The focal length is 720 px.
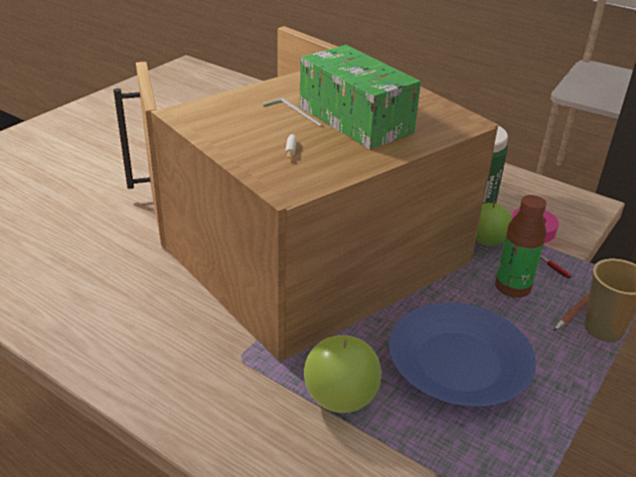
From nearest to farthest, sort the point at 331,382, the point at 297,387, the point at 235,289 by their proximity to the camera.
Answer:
the point at 331,382, the point at 297,387, the point at 235,289

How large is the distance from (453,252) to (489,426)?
26.3 cm

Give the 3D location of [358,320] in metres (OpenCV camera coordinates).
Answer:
(0.050, 0.101, 0.894)

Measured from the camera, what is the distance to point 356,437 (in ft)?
2.47

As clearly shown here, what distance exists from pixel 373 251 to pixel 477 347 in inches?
6.70

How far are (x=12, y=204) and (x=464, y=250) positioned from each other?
26.28 inches

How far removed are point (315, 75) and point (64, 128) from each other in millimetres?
618

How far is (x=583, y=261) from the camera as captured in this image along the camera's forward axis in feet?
3.32

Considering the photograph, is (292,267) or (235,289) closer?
(292,267)

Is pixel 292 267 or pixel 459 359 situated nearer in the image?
pixel 292 267

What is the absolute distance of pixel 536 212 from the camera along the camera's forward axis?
87.5cm

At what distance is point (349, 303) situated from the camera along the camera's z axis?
86.3 centimetres

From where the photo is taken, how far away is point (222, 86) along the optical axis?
4.749ft

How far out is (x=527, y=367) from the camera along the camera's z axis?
81.6cm

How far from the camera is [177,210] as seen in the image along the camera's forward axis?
923mm

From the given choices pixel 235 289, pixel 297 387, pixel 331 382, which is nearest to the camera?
pixel 331 382

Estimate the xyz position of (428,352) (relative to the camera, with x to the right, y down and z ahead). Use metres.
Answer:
(0.130, 0.134, 0.850)

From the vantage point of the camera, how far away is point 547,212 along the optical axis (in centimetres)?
107.7

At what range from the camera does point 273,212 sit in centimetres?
72.2

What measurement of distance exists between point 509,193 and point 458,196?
0.29 meters

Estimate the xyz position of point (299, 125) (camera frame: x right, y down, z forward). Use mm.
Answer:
(-22, -135, 865)

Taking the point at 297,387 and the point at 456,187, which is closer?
the point at 297,387

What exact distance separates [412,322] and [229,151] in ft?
0.98
